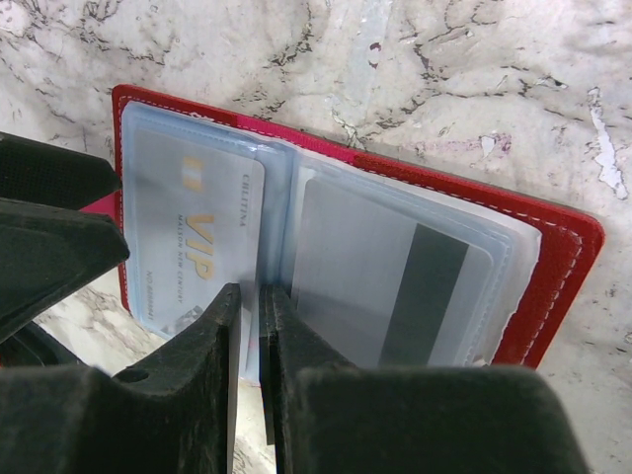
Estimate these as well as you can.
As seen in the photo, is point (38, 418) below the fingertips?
Yes.
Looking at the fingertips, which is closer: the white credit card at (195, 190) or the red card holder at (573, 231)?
The white credit card.
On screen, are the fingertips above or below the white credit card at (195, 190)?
Below.
